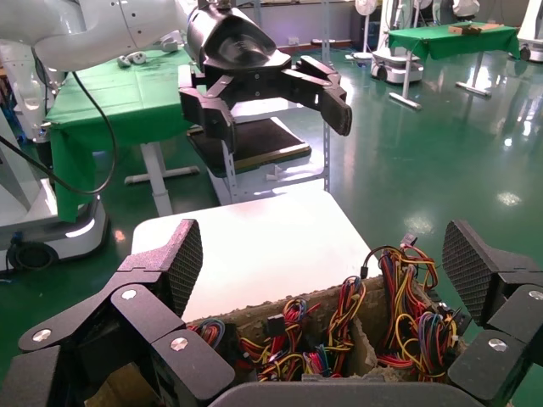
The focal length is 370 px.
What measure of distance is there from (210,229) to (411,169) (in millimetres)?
2055

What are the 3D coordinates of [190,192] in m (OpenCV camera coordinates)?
(-0.550, -0.072, 2.583)

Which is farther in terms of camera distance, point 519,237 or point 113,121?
point 519,237

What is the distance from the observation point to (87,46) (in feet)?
1.71

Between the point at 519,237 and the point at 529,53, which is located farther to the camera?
the point at 529,53

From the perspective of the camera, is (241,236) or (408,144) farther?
(408,144)

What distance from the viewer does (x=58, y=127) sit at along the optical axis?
1319 millimetres

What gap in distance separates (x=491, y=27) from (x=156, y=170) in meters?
3.34

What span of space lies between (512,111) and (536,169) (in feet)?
4.02

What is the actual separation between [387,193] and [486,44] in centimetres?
189.6

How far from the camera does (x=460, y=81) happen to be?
436.6 centimetres

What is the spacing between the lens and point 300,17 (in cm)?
548.0

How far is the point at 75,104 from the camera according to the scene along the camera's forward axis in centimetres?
147.1

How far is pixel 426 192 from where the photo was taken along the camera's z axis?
7.934ft

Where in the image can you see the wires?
[397,315]

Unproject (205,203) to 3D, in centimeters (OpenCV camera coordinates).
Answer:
(-42.5, -0.2, 245.8)

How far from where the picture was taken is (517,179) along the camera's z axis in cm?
244.9

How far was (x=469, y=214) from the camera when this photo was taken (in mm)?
2179
